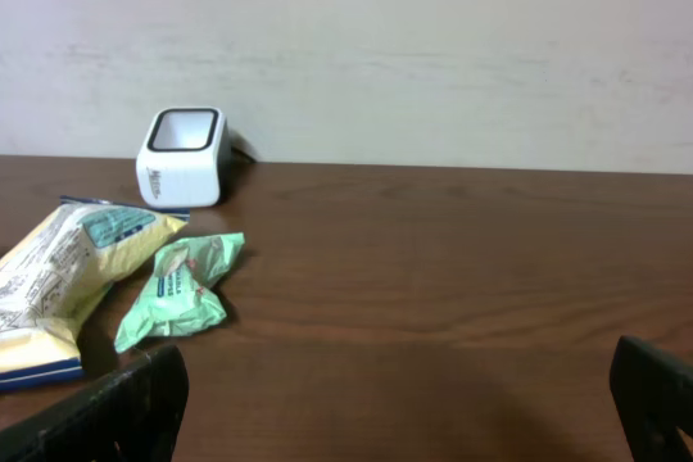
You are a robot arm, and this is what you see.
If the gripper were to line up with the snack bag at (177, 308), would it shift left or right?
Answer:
left
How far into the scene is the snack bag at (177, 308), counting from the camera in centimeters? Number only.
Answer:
30.2
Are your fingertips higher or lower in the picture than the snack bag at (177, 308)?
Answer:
lower
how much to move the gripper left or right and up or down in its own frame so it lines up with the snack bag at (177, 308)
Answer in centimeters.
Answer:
15.7 to the left and 10.7 down
